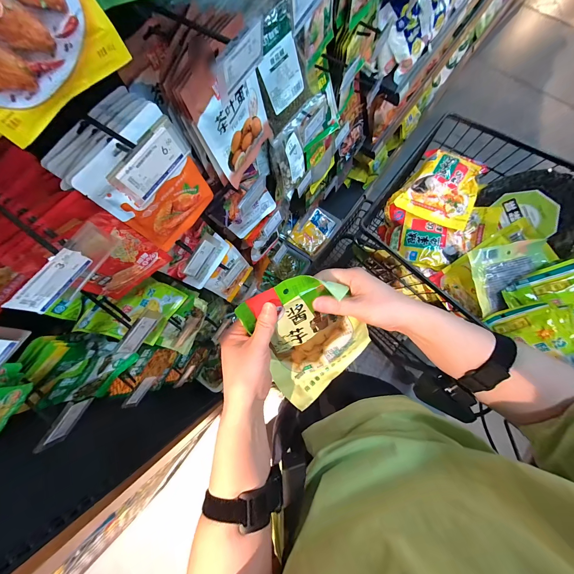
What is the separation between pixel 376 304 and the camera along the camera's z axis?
29.3cm

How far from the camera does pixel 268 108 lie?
1.475 ft

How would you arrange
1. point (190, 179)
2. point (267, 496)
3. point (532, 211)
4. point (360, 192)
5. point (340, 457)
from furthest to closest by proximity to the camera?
point (360, 192) > point (532, 211) > point (190, 179) > point (340, 457) > point (267, 496)

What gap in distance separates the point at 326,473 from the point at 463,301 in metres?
0.44

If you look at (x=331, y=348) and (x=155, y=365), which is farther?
(x=155, y=365)

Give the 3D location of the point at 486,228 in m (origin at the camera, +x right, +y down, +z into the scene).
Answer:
(0.454, -0.132, 0.578)

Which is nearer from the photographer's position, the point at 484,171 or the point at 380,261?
the point at 380,261

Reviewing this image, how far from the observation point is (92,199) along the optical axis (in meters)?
0.29

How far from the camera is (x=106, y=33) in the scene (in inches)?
7.83

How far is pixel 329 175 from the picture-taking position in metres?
1.10

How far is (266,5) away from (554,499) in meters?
0.63

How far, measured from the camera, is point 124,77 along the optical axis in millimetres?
325

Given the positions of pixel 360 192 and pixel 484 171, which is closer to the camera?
pixel 484 171

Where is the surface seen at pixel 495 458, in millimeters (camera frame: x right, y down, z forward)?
(210, 173, 256)

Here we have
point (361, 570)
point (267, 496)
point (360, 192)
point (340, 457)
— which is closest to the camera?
point (361, 570)

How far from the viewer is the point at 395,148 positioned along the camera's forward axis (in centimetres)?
138.3

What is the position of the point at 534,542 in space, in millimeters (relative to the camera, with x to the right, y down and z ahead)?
(178, 183, 183)

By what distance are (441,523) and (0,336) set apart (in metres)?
0.42

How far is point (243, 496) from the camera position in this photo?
10.49 inches

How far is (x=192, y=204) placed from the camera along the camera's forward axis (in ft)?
1.30

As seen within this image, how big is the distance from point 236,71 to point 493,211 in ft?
1.94

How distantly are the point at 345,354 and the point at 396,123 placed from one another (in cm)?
124.3

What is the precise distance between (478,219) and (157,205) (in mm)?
656
